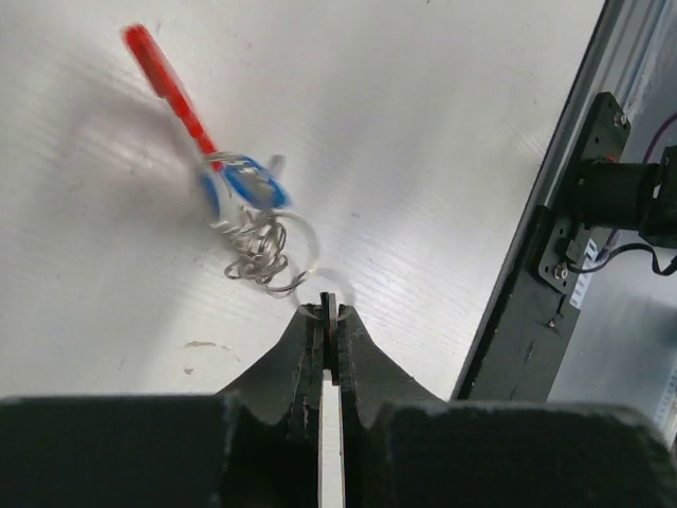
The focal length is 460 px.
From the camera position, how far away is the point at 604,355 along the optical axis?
55.2cm

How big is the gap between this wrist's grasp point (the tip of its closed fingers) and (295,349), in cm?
4.9

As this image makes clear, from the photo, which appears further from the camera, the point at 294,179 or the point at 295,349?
the point at 294,179

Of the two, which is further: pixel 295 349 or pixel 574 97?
pixel 574 97

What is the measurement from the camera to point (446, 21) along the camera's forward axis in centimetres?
32.3

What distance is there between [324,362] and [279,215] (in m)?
0.180

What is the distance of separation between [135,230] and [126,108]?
0.059m

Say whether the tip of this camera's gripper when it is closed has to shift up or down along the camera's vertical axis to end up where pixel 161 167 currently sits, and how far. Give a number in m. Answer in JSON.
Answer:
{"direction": "up", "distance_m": 0.063}

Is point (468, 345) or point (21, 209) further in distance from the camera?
point (468, 345)

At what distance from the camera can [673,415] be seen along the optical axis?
726mm

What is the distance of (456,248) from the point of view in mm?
366

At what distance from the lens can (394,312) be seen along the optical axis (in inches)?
13.33

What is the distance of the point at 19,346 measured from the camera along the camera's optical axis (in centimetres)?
20.9

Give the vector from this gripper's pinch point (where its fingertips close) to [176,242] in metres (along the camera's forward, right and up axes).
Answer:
(0.093, -0.084, 0.025)

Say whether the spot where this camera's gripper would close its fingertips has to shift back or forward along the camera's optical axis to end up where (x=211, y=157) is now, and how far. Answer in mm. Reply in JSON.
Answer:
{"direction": "forward", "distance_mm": 91}

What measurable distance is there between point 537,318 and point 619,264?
6.47 inches

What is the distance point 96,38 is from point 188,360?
0.167 m

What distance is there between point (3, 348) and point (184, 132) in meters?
0.132

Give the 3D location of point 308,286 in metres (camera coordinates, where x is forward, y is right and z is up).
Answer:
(0.293, -0.019, -0.021)

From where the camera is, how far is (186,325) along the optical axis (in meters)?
0.252

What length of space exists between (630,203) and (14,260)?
1.474ft

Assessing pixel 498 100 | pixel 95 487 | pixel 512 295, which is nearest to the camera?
pixel 95 487

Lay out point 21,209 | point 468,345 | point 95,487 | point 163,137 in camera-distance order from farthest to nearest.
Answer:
1. point 468,345
2. point 163,137
3. point 21,209
4. point 95,487

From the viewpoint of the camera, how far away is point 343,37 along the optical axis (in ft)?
0.914

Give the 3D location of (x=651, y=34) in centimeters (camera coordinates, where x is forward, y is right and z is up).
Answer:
(48.5, 33.2, 23.3)

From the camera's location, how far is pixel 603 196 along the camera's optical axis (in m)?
0.420

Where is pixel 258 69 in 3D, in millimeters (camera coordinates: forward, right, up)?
(253, -44, 101)
